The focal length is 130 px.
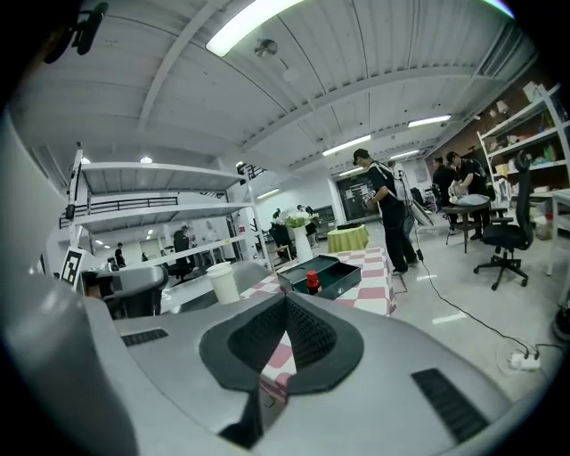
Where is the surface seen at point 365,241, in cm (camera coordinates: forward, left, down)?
(179.7, -113.9, 22.4)

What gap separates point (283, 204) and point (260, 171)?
166.1 cm

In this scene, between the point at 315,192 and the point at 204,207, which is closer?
the point at 204,207

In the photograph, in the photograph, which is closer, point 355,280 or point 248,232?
point 355,280

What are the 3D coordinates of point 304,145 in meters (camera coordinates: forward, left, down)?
(3.288, -0.445, -2.182)

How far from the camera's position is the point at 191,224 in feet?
15.708

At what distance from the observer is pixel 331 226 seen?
15.930 feet

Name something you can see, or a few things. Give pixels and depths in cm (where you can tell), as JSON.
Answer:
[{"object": "red-capped bottle", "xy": [313, 281], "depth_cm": 39.2}, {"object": "cable", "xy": [466, 313]}, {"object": "open dark box", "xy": [335, 274], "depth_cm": 53.7}, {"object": "pink-and-white checked tabletop", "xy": [372, 278], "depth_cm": 44.2}, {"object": "power strip", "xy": [521, 360]}, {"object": "person", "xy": [389, 214], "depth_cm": 138.6}]

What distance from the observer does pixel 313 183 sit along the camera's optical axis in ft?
16.223

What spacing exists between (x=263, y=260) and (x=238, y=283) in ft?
3.372

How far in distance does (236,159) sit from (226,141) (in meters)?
0.442

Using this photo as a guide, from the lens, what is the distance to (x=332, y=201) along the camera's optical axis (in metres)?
4.708

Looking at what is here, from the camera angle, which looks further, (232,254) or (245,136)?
(232,254)

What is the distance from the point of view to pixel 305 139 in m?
2.991

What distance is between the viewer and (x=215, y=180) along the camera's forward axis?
5.538 feet

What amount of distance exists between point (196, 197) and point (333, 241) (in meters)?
5.575

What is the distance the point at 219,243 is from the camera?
1.385 meters

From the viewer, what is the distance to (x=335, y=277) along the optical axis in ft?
1.756
